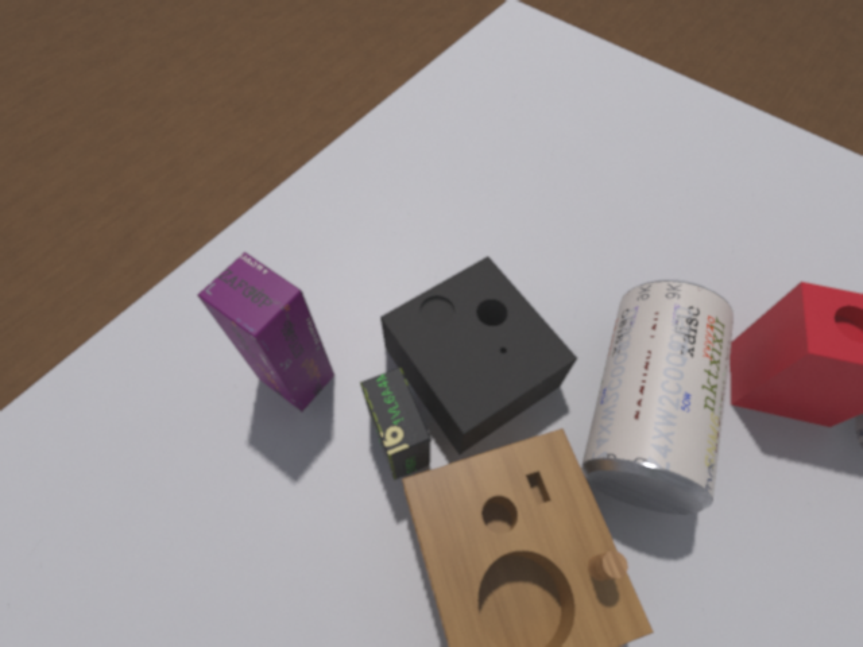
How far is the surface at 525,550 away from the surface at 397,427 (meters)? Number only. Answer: 0.087
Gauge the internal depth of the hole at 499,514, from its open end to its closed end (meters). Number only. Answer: 0.022
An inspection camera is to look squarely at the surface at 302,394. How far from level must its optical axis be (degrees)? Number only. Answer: 0
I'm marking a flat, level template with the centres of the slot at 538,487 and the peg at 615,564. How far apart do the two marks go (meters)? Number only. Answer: 0.046
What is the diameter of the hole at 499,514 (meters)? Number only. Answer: 0.018
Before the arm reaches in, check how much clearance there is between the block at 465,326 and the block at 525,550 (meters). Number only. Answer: 0.012
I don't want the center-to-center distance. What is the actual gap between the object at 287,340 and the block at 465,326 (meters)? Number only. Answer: 0.037
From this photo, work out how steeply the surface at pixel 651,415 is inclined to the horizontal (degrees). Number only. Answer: 20
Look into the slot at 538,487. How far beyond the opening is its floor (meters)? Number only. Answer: 0.013
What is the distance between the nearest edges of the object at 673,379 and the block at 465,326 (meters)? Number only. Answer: 0.018
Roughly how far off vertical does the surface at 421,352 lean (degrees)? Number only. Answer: 90
